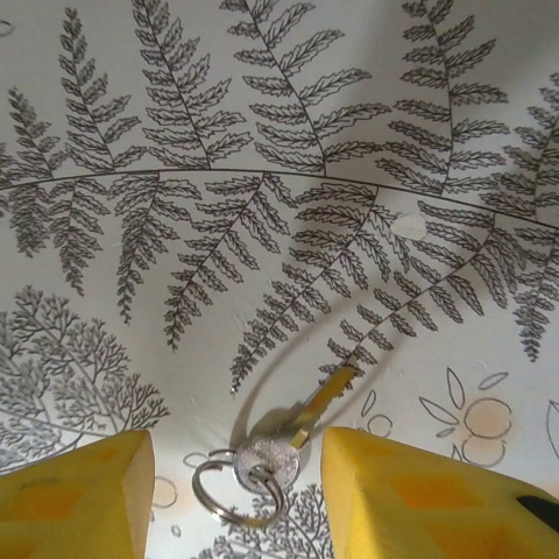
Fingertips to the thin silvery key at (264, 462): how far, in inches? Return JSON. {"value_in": 0.9}
